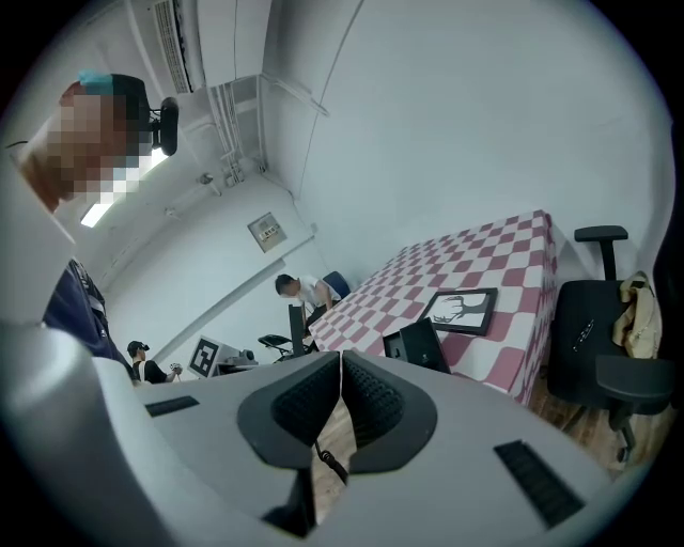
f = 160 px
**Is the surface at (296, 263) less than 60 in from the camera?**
No.

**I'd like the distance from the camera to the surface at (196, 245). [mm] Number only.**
2067

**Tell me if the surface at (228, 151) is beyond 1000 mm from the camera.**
Yes.

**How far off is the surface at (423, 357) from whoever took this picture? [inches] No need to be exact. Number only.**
10

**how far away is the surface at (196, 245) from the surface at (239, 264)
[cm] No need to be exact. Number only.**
83

